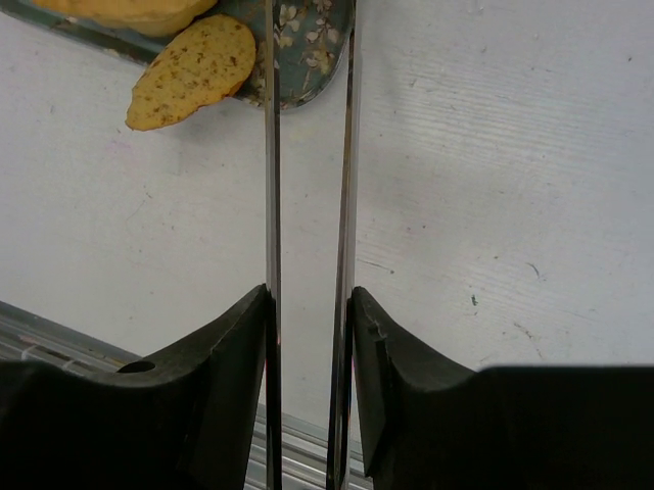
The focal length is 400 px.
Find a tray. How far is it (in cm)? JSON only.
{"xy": [314, 25], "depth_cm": 26.8}
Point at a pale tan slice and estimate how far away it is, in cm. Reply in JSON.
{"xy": [205, 65], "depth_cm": 25.5}
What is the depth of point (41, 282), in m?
0.39
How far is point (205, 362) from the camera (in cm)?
7.8
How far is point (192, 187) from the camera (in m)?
0.32
